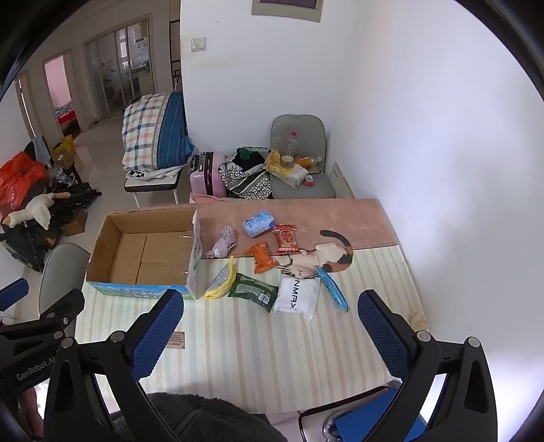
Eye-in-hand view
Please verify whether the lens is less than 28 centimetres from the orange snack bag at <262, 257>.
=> No.
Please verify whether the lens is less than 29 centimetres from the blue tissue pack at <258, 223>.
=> No.
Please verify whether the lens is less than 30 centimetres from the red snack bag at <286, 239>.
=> No.
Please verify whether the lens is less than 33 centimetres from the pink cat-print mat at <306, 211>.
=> No.
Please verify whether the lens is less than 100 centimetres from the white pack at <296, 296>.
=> Yes.
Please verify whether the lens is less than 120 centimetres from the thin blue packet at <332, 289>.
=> Yes.
